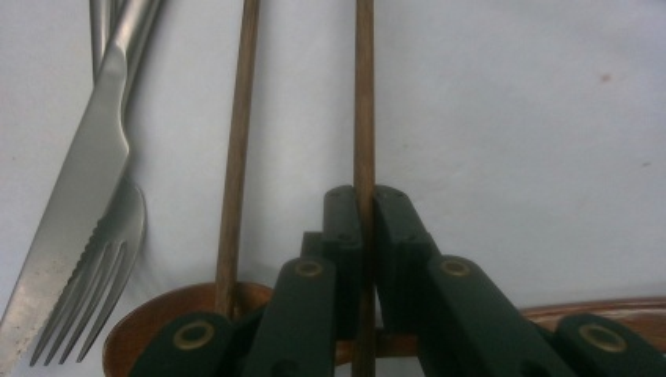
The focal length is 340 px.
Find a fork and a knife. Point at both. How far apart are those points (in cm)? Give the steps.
Fork: pixel (102, 272), depth ≈ 12.0 cm
Knife: pixel (98, 154), depth ≈ 12.1 cm
Gap across the image ≈ 4.2 cm
Depth gap = 12.1 - 12.0 = 0.1 cm
Distance = √(gap across the image² + depth gap²) = √(4.2² + 0.1²) = 4.2 cm
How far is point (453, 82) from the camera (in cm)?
12.1
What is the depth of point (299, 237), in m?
0.121
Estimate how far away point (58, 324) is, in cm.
11.8
